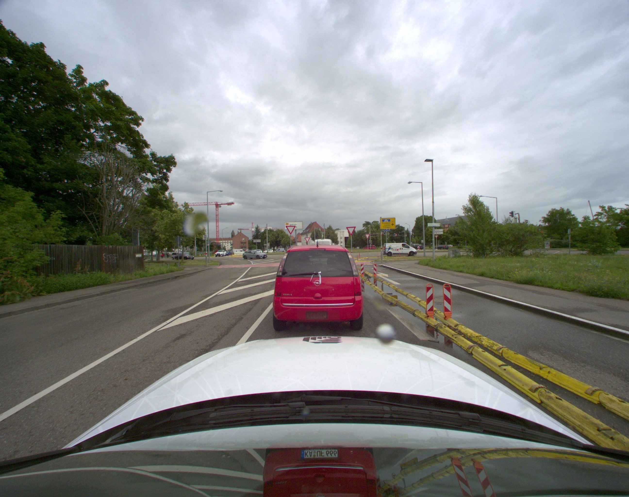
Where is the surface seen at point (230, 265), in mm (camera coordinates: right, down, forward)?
(-9888, 2042, 26209)

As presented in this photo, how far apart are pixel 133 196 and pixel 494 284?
2114 centimetres

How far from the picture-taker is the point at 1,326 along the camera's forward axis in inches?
219

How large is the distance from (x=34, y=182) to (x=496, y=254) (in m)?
32.9

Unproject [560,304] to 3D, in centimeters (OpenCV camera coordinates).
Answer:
(569, 134, 555)

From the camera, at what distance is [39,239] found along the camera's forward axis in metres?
10.2

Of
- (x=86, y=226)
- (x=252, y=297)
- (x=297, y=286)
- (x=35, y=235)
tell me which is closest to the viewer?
(x=297, y=286)

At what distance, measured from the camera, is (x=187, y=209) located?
1372 inches

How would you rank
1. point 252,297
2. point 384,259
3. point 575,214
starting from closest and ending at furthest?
point 252,297, point 384,259, point 575,214

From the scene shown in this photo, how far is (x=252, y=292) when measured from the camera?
840 cm

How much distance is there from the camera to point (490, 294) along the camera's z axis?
7010 millimetres

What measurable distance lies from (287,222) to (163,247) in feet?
85.8

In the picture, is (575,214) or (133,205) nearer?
(133,205)

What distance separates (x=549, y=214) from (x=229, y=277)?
94972 mm

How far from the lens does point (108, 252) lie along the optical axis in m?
13.4

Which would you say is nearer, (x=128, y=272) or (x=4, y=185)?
(x=4, y=185)

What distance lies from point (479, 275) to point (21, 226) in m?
19.7

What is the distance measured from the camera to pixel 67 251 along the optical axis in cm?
1101

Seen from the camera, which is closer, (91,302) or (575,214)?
(91,302)

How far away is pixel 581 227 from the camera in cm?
2068

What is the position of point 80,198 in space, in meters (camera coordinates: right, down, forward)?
(-17.35, -3.48, 17.14)

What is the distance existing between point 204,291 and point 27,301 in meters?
5.63

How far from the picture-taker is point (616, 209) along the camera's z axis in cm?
4352
